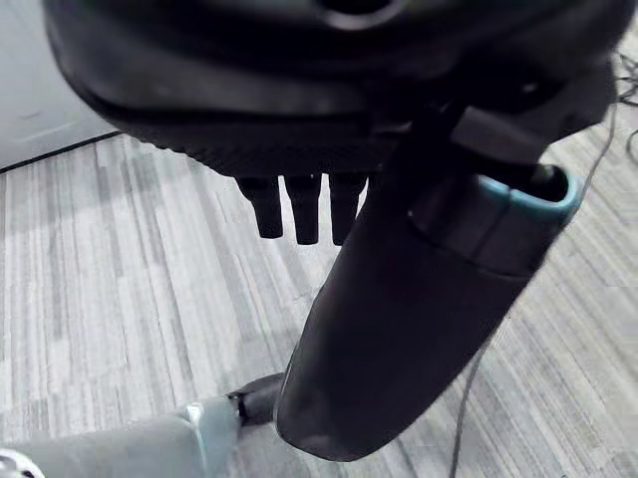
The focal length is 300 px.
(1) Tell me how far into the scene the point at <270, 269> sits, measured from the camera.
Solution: 64.7 cm
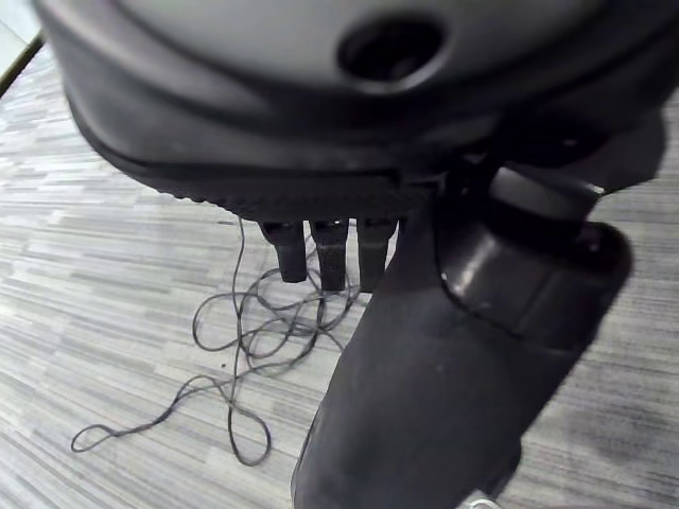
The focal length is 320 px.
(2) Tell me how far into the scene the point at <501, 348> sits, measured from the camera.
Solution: 7.8 cm
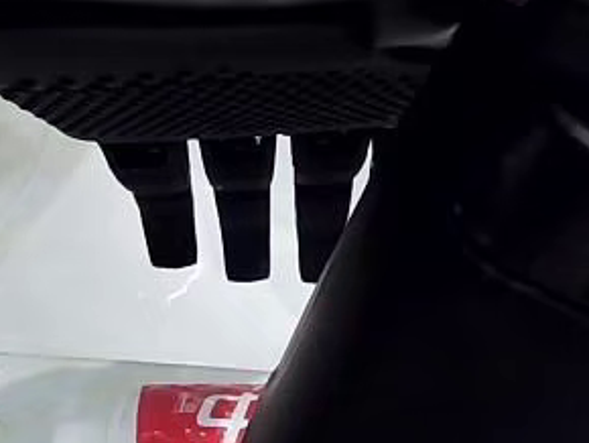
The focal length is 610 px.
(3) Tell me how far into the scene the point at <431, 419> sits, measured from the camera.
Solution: 5.4 cm
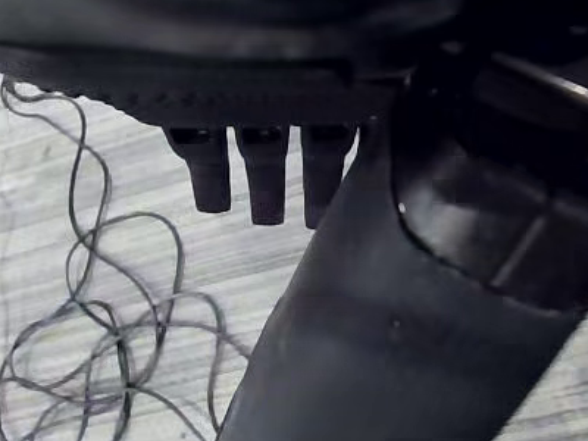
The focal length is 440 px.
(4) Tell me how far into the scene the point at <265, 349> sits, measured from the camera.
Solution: 12.5 cm
